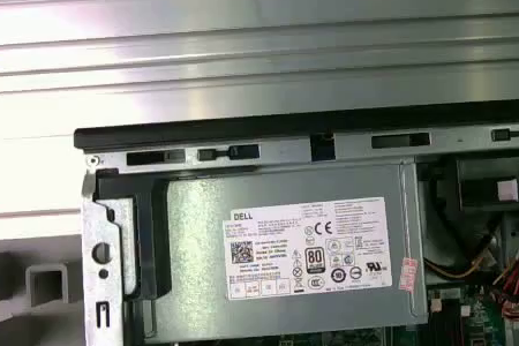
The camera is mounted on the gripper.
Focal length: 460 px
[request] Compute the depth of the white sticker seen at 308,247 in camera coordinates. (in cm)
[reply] roughly 21.6cm
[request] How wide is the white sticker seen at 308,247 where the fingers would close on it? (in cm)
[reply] roughly 4.2cm
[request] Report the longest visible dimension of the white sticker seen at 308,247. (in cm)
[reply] roughly 7.7cm
